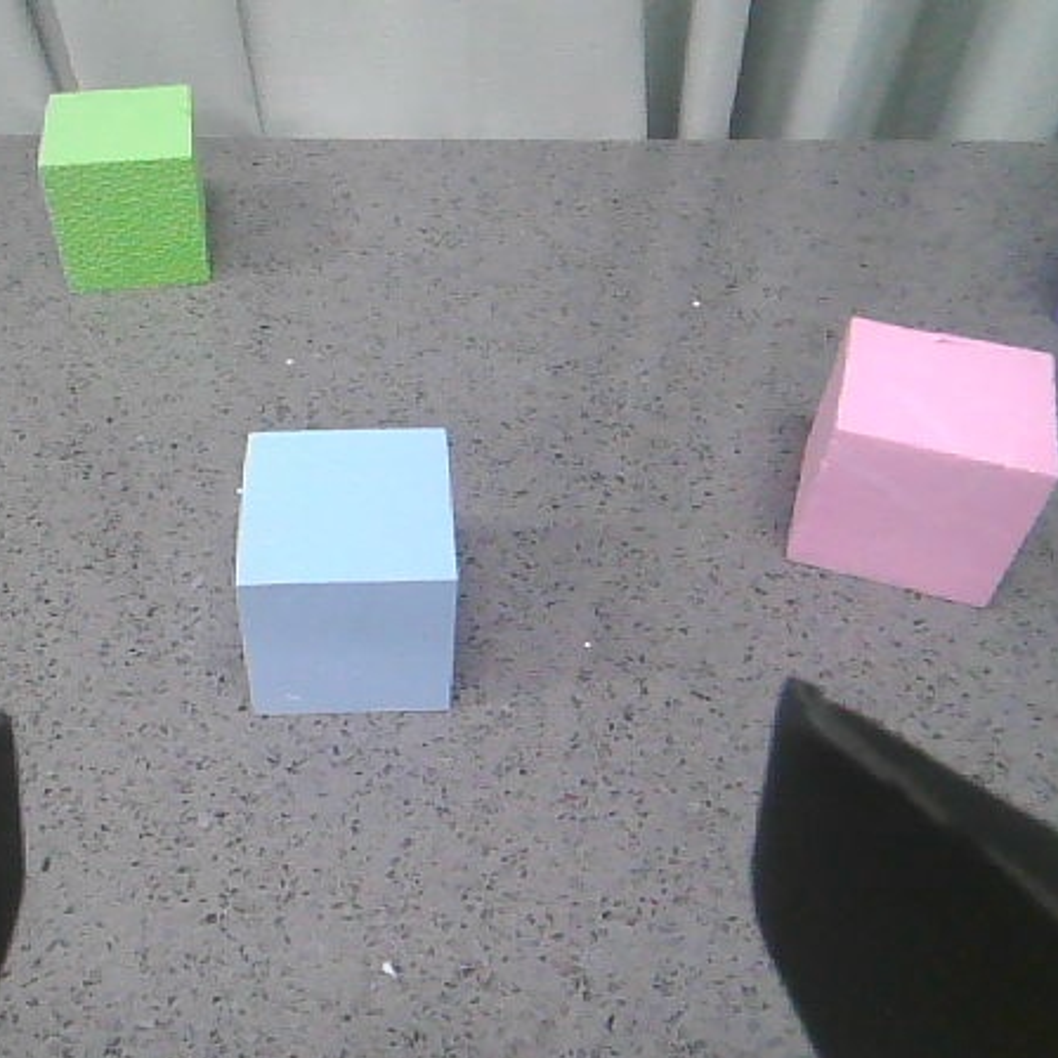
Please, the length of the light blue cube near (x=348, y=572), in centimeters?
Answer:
8.4
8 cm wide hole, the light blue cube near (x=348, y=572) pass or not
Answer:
yes
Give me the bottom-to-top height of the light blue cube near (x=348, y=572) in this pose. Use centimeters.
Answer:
6.2
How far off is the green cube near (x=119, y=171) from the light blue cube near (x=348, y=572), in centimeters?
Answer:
24.0
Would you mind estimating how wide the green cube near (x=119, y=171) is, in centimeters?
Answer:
6.1
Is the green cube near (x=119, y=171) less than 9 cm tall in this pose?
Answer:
yes
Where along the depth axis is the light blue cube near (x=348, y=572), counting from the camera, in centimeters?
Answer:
30.9
